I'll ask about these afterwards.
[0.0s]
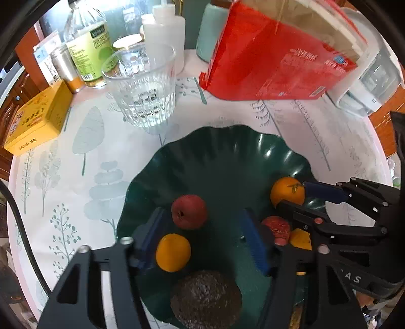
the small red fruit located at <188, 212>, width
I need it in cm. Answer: 3.1 cm
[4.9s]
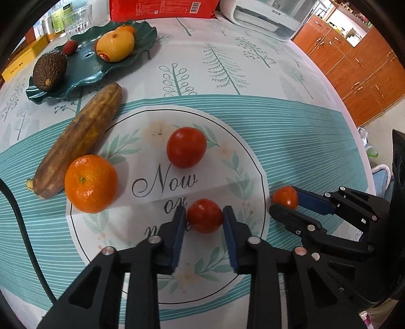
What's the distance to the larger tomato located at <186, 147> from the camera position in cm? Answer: 12.1 cm
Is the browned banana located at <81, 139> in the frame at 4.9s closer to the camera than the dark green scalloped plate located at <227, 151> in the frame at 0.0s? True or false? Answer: true
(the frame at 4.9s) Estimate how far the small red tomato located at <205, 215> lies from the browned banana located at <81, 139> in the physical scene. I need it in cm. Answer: 11.9 cm
